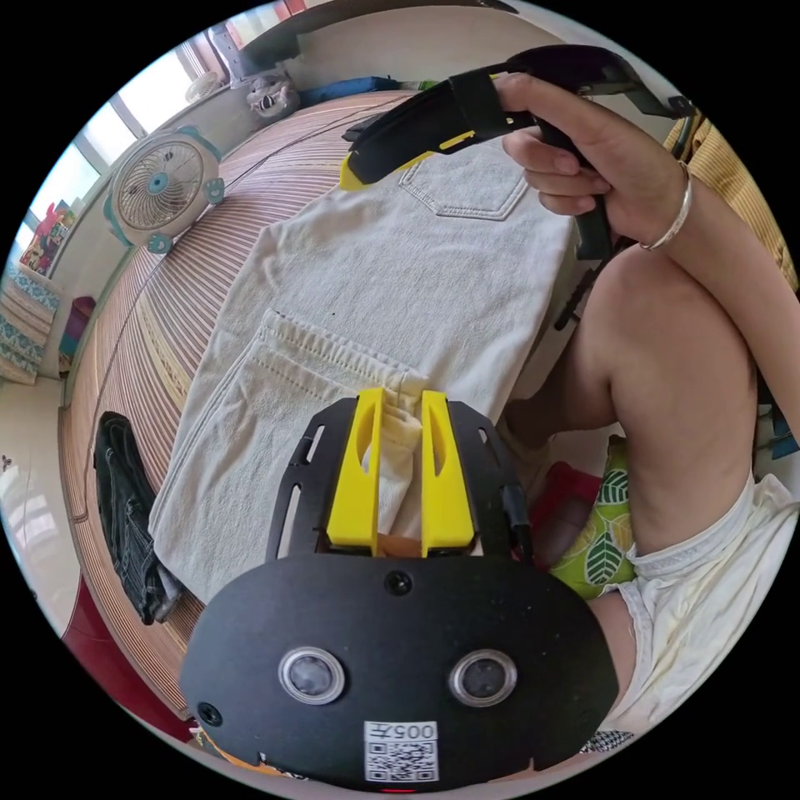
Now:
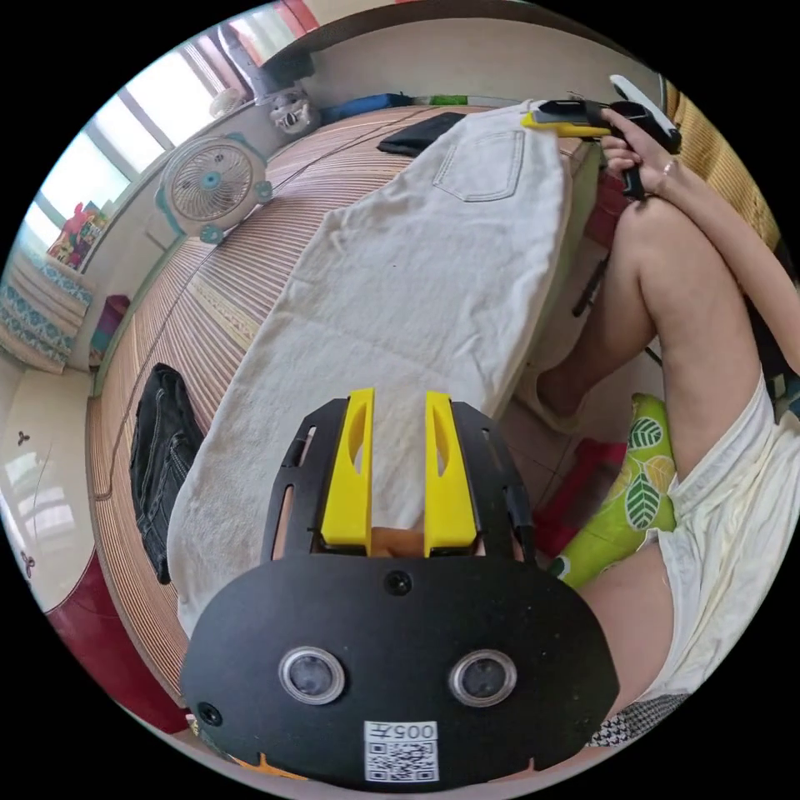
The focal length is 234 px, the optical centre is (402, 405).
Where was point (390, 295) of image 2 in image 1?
[324, 358]
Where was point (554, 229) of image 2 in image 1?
[550, 264]
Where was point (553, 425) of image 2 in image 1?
[523, 453]
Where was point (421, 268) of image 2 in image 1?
[366, 319]
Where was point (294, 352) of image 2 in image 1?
[219, 430]
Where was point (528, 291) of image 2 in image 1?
[504, 363]
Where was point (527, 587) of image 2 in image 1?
on the gripper
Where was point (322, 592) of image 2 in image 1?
on the gripper
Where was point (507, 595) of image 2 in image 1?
on the gripper
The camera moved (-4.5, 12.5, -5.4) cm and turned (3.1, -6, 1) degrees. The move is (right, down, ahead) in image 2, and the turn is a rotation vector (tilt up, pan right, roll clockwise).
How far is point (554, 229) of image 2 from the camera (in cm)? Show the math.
In image 1: (550, 264)
Lens distortion: too large to triangulate
Depth ~ 28.1 cm
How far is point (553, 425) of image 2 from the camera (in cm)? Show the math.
In image 1: (523, 453)
Lens distortion: too large to triangulate
Depth ~ 72.4 cm
